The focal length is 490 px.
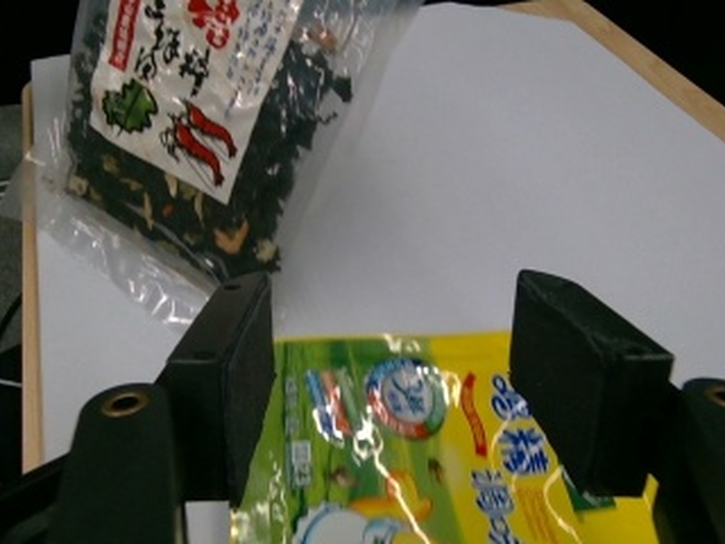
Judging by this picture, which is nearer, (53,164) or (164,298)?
(164,298)

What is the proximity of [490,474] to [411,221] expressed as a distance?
16.3cm

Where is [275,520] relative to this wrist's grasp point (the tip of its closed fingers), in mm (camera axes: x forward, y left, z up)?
(80, 40, -91)

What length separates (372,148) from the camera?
36.4 cm

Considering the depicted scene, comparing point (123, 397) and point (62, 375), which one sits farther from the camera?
point (62, 375)

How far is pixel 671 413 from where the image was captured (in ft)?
0.23

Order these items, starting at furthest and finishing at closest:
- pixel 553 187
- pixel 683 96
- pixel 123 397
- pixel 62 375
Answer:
1. pixel 683 96
2. pixel 553 187
3. pixel 62 375
4. pixel 123 397

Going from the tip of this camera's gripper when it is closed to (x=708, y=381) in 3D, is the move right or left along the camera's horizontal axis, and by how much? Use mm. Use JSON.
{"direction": "right", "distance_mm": 42}

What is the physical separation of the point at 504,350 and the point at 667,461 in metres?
0.19

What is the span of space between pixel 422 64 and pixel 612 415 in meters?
0.42

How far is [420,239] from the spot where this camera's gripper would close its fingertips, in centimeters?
20.7

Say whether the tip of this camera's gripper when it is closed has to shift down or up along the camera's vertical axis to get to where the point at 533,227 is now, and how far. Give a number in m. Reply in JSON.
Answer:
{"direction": "up", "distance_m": 0.036}

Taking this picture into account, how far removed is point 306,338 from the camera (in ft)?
0.81

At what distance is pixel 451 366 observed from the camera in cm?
24.7

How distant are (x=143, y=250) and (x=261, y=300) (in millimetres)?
233

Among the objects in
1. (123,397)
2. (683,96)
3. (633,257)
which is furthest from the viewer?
(683,96)

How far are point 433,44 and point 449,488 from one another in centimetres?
39.3

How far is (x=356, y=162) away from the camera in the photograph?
0.35 meters

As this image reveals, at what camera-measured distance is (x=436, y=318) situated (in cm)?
28.2

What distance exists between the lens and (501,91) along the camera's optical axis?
0.42 metres

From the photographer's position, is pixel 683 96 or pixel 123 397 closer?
pixel 123 397

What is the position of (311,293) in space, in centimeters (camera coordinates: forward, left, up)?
(28.5, 3.0, -1.2)

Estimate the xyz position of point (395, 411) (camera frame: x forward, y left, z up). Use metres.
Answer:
(0.226, -0.015, -0.064)

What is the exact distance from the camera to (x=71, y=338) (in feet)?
0.84

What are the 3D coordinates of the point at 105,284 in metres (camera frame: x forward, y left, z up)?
(0.278, 0.147, -0.007)

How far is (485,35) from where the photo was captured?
1.562ft

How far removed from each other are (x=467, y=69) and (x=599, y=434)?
42.3 cm
